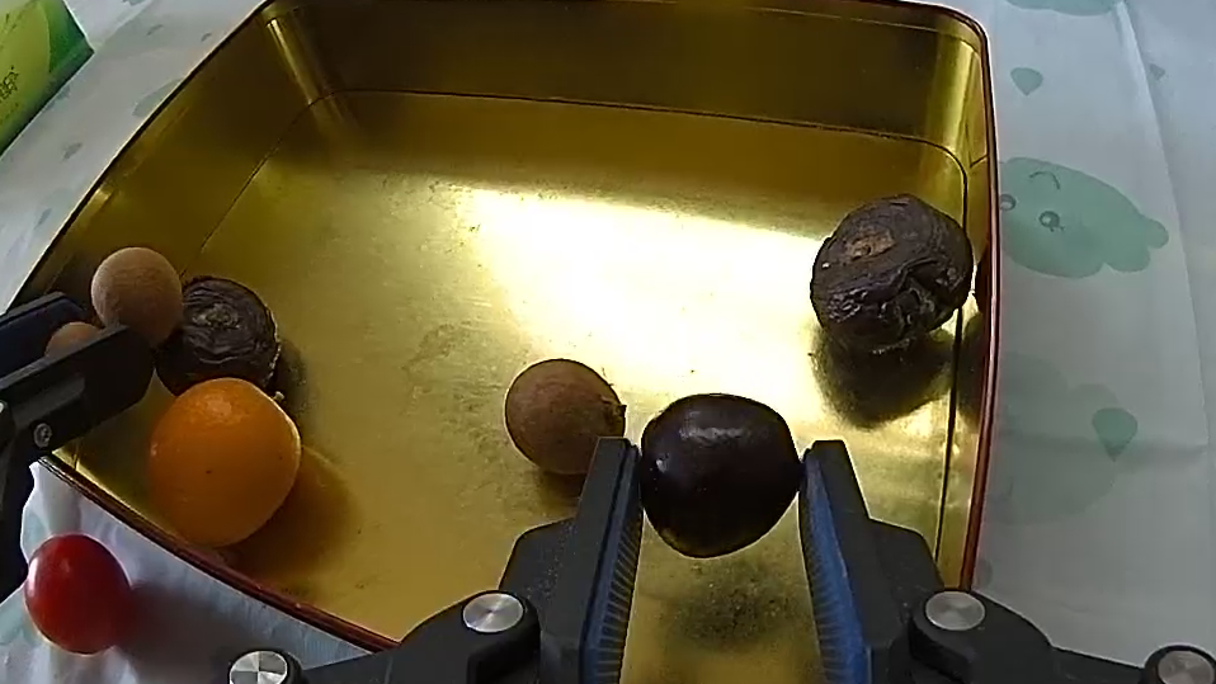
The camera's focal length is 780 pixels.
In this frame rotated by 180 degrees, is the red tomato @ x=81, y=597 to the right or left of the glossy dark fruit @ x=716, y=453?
right
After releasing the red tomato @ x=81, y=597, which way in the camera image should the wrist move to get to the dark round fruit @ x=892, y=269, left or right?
right
